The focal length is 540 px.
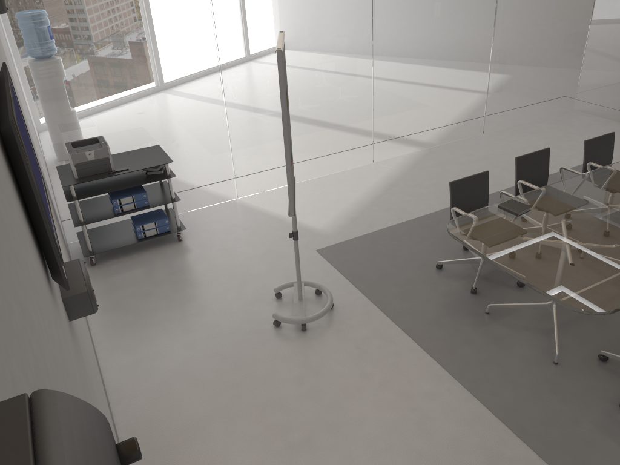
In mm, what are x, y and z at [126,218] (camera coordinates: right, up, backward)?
(-1951, 151, -5701)

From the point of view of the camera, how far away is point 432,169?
21.9 ft

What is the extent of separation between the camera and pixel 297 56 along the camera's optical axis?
5.85 m

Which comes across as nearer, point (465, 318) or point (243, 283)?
point (465, 318)

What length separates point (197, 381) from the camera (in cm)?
371

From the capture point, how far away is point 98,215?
502 cm

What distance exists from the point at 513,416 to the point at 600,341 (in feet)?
3.40

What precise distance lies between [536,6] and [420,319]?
17.1 feet

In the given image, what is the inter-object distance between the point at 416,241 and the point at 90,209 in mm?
3138

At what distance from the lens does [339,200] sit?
238 inches

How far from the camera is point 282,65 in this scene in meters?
3.08

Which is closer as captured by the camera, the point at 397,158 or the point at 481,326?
the point at 481,326

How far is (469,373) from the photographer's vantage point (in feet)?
11.9

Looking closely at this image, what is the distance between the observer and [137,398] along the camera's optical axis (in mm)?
3607

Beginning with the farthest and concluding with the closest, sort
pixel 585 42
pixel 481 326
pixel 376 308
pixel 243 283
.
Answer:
pixel 585 42 → pixel 243 283 → pixel 376 308 → pixel 481 326

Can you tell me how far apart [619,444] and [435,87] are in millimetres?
4921

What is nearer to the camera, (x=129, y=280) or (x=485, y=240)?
(x=485, y=240)

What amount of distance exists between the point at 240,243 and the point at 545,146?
4.40m

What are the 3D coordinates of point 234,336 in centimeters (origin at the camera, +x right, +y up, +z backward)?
(-58, -80, -410)

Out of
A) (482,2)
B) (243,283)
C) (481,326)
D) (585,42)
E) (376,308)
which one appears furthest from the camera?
(585,42)

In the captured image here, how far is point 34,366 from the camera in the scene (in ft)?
3.06

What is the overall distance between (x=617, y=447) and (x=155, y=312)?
11.1 ft

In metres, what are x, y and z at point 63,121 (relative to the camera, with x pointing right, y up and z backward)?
(-2.30, 1.04, -5.02)
